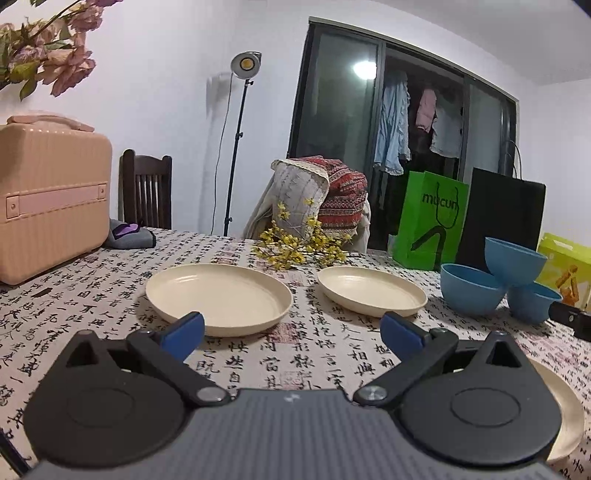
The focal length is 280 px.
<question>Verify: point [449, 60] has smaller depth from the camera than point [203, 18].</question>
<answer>no</answer>
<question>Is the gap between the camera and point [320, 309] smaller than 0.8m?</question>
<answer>yes</answer>
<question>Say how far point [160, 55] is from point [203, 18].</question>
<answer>0.597m</answer>
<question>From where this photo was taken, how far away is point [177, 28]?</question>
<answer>0.891m</answer>
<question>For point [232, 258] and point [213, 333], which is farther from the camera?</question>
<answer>point [232, 258]</answer>
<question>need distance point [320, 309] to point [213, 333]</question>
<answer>0.191m</answer>
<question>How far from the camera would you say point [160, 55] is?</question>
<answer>0.850m</answer>
